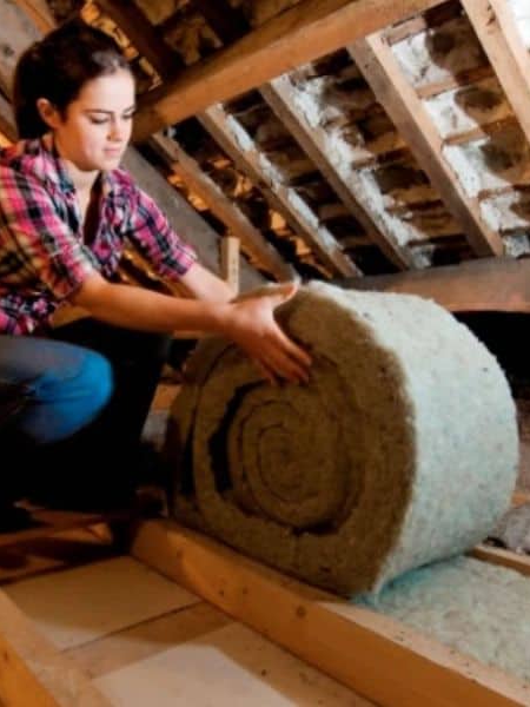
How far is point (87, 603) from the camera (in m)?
1.323
